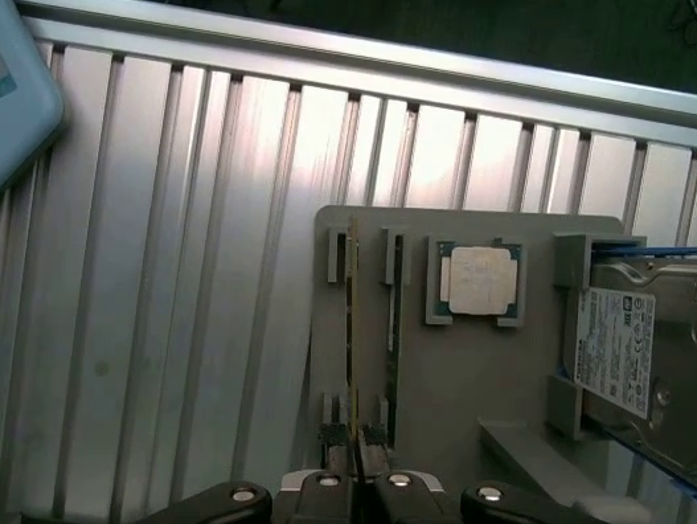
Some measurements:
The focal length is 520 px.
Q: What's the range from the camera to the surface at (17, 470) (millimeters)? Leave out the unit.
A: 342
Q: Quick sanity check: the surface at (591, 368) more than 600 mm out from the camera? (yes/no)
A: No.
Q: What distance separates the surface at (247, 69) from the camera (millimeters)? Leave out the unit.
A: 350
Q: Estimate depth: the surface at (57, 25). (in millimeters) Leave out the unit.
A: 343
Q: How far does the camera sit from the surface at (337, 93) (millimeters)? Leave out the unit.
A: 355
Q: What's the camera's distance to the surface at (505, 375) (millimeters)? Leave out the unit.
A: 354
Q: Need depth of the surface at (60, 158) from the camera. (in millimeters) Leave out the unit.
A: 342
